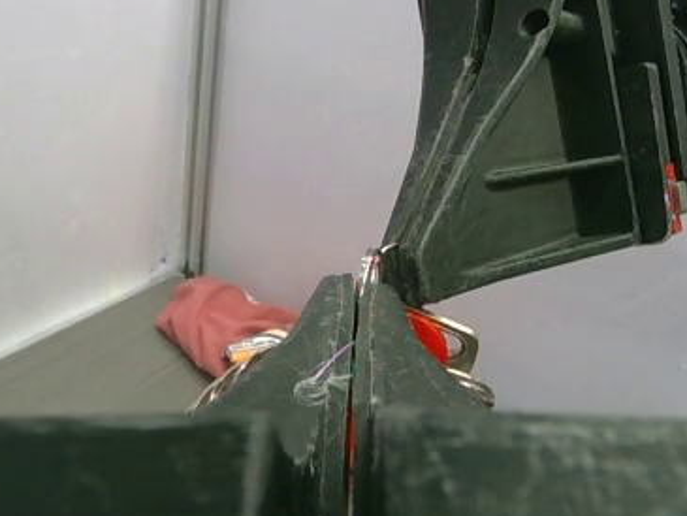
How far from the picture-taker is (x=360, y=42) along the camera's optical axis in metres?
0.838

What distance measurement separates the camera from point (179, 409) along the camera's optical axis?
2.634ft

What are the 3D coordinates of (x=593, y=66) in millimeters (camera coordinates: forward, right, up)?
(190, 66, 50)

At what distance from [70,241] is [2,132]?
0.568 ft

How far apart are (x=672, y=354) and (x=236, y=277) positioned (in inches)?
23.05

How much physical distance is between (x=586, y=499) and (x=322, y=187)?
0.905 m

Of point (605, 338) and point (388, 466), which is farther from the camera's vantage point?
point (605, 338)

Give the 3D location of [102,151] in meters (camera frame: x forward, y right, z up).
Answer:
(0.882, -0.288, 0.128)

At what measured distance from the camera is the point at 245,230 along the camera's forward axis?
1.027m

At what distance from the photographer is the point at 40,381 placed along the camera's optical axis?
31.87 inches

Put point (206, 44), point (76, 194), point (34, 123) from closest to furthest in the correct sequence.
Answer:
point (34, 123), point (76, 194), point (206, 44)

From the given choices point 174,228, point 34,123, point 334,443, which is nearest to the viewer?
point 334,443

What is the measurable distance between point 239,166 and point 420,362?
917mm

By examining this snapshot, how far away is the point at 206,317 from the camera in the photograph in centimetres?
90.3

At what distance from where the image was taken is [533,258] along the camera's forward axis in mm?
181

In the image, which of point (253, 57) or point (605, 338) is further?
point (253, 57)

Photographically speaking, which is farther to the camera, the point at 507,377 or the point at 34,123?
the point at 507,377

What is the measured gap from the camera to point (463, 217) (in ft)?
0.541

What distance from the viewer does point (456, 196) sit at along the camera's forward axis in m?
0.164

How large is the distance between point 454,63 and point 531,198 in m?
0.042

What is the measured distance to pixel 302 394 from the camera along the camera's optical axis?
90 millimetres

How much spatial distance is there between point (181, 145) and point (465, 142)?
873mm

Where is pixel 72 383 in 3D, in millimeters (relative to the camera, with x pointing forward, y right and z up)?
(813, -294, -135)
